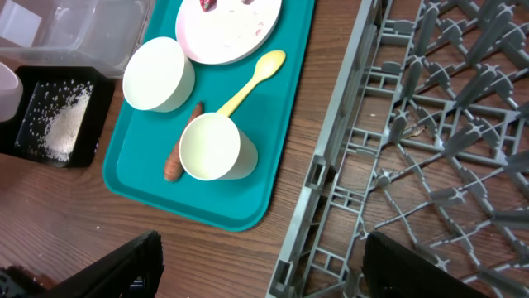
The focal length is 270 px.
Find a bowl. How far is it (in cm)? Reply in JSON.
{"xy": [159, 79], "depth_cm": 44.5}
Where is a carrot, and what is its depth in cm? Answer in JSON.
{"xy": [173, 169], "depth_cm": 38.1}
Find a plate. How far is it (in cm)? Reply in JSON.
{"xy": [221, 34], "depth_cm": 42.9}
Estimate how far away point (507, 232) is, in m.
0.24
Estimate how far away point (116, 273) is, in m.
0.07
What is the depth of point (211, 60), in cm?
41.0
